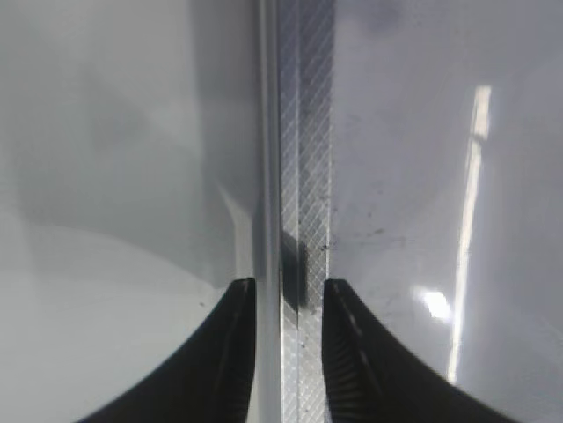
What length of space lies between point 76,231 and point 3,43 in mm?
47

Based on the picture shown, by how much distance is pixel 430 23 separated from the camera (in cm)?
11.9

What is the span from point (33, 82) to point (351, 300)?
90mm

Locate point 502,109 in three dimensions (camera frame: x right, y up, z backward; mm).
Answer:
(68, 27, -135)

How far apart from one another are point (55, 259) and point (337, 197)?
0.08 metres

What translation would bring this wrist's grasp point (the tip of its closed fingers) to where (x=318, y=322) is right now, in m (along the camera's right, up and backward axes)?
(0.009, -0.004, -0.017)

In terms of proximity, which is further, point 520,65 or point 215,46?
point 520,65

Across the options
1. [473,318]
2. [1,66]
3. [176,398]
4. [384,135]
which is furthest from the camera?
[473,318]

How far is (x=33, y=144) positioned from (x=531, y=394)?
0.21 m

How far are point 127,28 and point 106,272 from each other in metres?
0.06

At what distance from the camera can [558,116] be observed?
14.3 cm

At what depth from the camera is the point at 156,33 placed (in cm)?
10.6

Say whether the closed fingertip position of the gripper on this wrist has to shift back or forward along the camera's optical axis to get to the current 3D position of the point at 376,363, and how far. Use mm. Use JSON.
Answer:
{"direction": "back", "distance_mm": 42}

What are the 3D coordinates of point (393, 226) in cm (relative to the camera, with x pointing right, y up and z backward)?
(3.5, -0.9, -13.5)

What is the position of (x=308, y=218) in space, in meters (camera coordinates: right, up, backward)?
(0.008, -0.006, -0.125)

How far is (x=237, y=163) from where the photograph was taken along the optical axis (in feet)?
0.40

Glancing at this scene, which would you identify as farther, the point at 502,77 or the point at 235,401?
the point at 502,77

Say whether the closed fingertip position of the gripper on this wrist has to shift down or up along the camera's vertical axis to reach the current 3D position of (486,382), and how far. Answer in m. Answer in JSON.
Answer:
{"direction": "down", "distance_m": 0.038}

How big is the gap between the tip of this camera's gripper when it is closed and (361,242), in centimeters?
3.3

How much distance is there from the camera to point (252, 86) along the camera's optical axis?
0.384ft

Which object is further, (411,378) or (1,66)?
(1,66)

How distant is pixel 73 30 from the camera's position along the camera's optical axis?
101mm

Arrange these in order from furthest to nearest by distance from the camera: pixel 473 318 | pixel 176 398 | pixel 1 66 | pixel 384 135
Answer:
pixel 473 318 → pixel 384 135 → pixel 1 66 → pixel 176 398

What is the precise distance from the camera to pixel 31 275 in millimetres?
114

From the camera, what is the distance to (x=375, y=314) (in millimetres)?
144

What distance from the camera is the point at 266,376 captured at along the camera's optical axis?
0.15 metres

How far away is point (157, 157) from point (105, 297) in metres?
0.04
